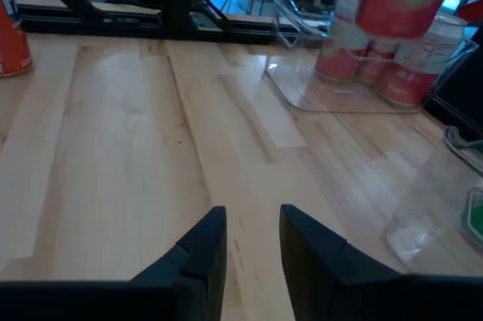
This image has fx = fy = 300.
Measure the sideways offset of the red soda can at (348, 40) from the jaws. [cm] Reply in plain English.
The side offset from the fingertips to the red soda can at (348, 40) works out to 18.1cm right.
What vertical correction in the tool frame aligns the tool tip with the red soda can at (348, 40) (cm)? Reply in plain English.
To line the gripper up with the red soda can at (348, 40) in its own frame, it must move 7.6cm up.
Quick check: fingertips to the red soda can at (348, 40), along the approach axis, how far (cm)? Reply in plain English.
In the gripper's forward direction, the gap from the tips to the red soda can at (348, 40) measures 38.2cm.
